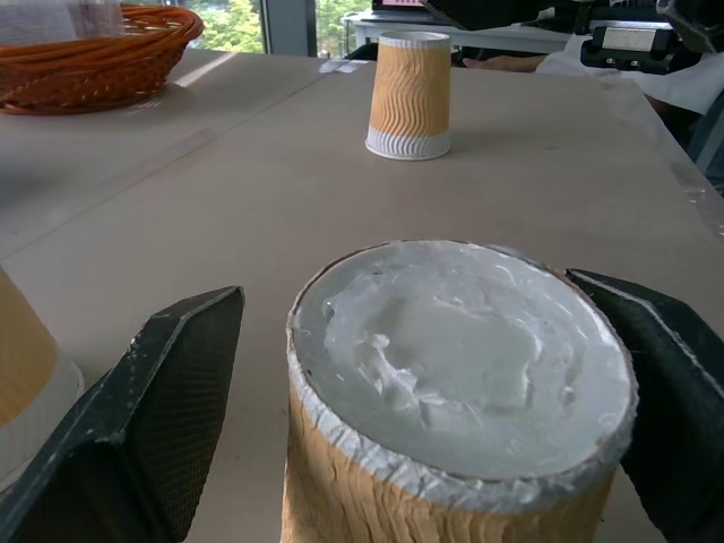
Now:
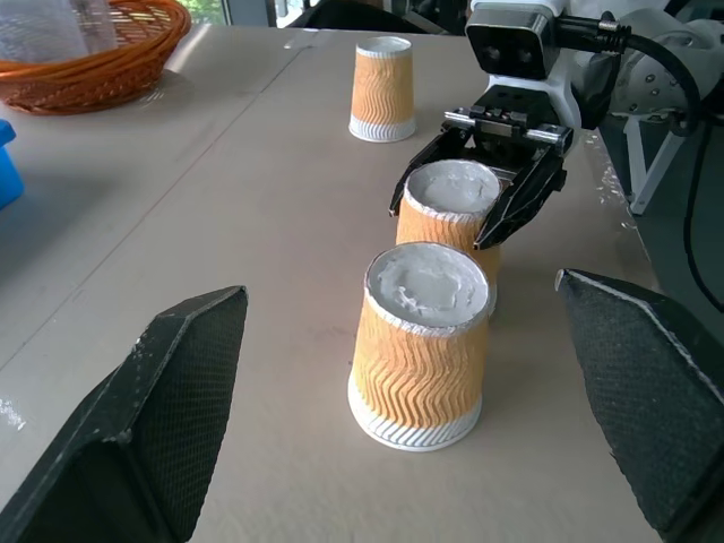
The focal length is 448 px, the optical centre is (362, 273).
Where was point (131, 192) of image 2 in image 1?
[72, 195]
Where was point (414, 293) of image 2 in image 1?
[412, 356]
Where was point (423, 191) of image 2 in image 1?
moved
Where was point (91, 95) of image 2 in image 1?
[69, 93]
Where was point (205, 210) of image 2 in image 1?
[153, 221]
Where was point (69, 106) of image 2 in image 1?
[45, 105]
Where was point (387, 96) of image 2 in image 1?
[415, 99]
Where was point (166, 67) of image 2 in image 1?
[174, 81]
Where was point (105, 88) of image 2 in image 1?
[87, 87]
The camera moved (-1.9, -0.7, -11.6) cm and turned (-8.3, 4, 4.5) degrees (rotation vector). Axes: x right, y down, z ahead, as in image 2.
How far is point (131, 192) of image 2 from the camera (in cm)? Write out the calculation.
In image 1: (72, 195)
Lens distortion: small
With the camera's turn undone = (72, 195) rotated by (8.3, -4, -4.5) degrees = (6, 147)
Disparity in x = 6 - 131 = -125 px
Pixels from centre = 6 - 362 = -356 px
Depth = (focal length * move right - pixels from centre * move ahead) / disparity = (448 * (-1.9) - (-356) * (-11.6)) / (-125) = (-851.2 - 4129.6) / (-125) = -4980.8 / (-125) = 39.8 cm
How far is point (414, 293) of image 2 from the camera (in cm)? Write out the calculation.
In image 1: (412, 356)
Lens distortion: small
With the camera's turn undone = (412, 356) rotated by (8.3, -4, -4.5) degrees = (384, 287)
Disparity in x = 384 - 414 = -30 px
Pixels from centre = 384 - 362 = 22 px
Depth = (focal length * move right - pixels from centre * move ahead) / disparity = (448 * (-1.9) - 22 * (-11.6)) / (-30) = (-851.2 - (-255.2)) / (-30) = -596 / (-30) = 19.9 cm
